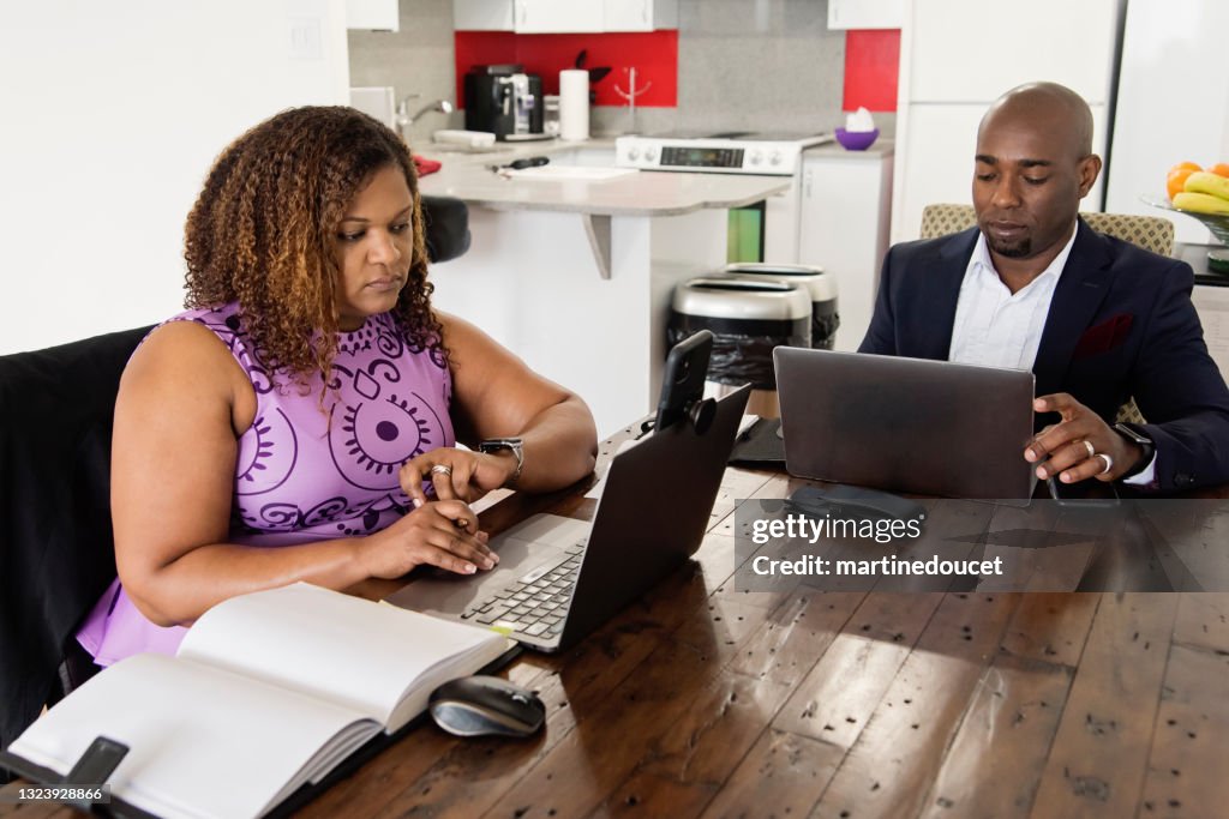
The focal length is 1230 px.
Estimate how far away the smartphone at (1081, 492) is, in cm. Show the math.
Edges: (1047, 488), (1119, 503)
Physical size across the view ~ 10.1 cm
Apparent size = sqrt((1119 - 1047)**2 + (503 - 488)**2) = 74 px
Depth = focal length * physical size / apparent size = 1230 * 10.1 / 74 = 167.9 cm
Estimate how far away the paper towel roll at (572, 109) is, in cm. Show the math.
Edges: (574, 68), (574, 141)
Physical size across the view ~ 34.6 cm
Apparent size = 141 - 68 = 73 px
Depth = focal length * physical size / apparent size = 1230 * 34.6 / 73 = 583.0 cm
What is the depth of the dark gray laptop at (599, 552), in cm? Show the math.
Edges: (403, 607), (748, 388)
Physical size across the view ~ 44.2 cm
Apparent size = sqrt((748 - 403)**2 + (607 - 388)**2) = 409 px
Depth = focal length * physical size / apparent size = 1230 * 44.2 / 409 = 132.9 cm
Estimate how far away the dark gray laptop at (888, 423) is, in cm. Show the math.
Edges: (779, 408), (1033, 435)
Physical size across the view ~ 33.0 cm
Apparent size = sqrt((1033 - 779)**2 + (435 - 408)**2) = 255 px
Depth = focal length * physical size / apparent size = 1230 * 33.0 / 255 = 159.2 cm
